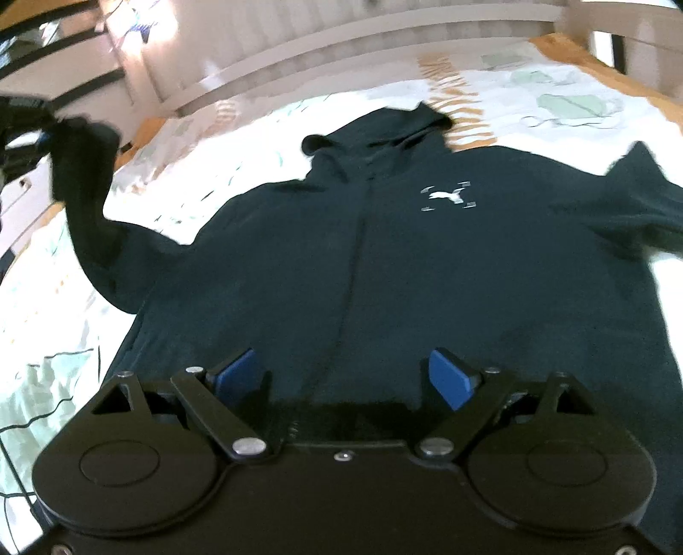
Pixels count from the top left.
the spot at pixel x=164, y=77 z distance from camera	112.7 cm
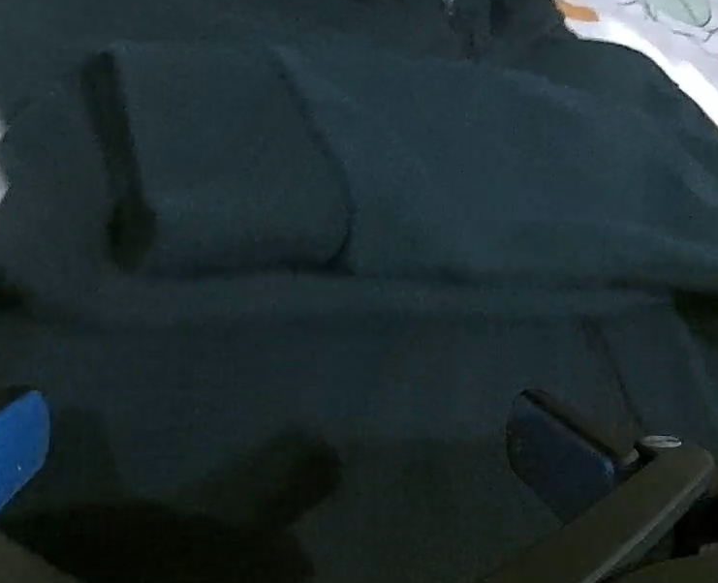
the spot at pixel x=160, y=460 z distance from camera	15.1 cm
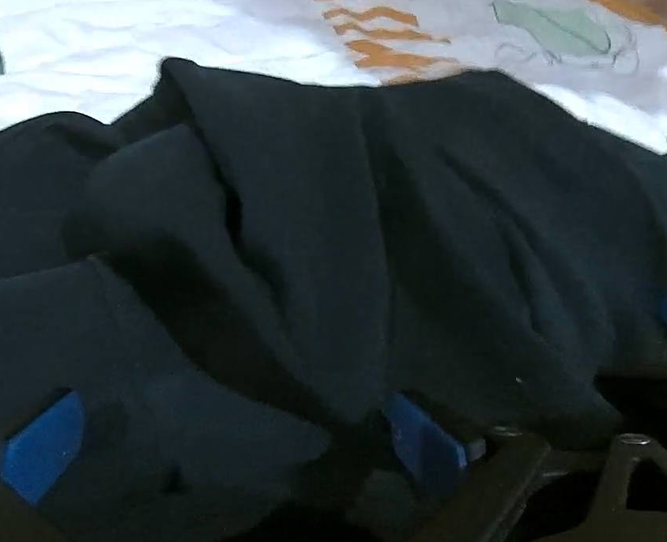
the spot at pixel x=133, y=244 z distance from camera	17.5 cm
